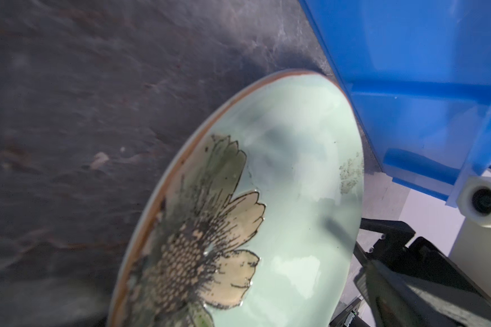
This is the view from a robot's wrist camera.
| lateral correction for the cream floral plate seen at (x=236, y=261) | left |
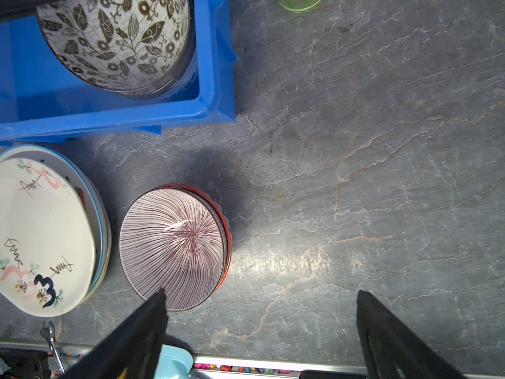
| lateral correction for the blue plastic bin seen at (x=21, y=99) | left |
